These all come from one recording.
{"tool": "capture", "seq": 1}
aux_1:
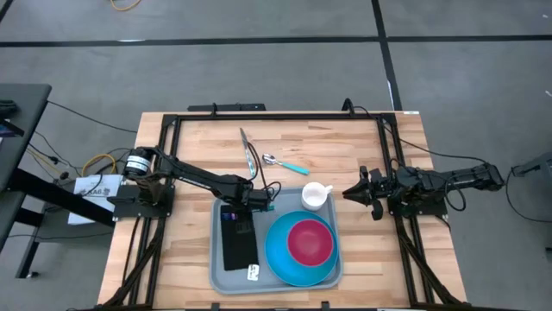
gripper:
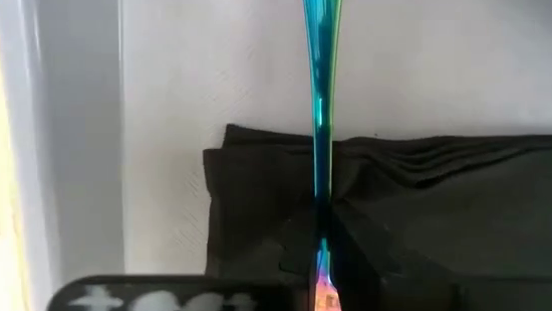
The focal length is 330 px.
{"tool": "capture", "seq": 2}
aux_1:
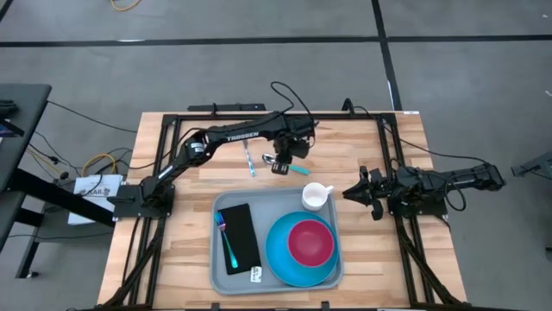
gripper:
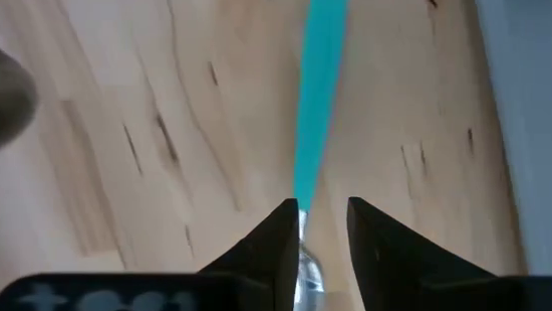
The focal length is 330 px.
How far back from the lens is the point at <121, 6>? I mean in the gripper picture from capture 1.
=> 10.7 centimetres
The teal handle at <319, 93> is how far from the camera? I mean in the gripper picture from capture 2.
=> 16.8 centimetres
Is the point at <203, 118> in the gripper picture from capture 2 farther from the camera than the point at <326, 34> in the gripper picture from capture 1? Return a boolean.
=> true
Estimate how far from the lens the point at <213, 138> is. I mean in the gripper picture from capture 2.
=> 18.9 centimetres
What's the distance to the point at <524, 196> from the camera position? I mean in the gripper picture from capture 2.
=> 17.6 centimetres
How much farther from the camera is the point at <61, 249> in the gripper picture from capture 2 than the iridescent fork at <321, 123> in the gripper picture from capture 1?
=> 9.8 centimetres
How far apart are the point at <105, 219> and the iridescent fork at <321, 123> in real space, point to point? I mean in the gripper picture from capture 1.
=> 9.3 centimetres
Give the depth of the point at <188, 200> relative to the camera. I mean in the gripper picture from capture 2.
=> 19.8 centimetres
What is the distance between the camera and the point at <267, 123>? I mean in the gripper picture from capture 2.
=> 18.4 centimetres
